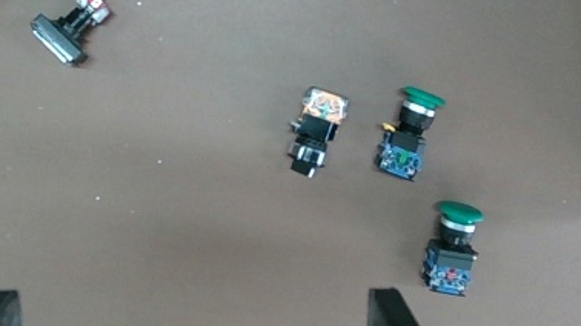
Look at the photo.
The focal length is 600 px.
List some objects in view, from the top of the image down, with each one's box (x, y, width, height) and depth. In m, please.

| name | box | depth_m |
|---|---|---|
| small toy figure | [375, 86, 71, 94] | 0.517 |
| small toy figure | [289, 86, 60, 91] | 0.520 |
| small toy figure | [421, 201, 63, 94] | 0.521 |

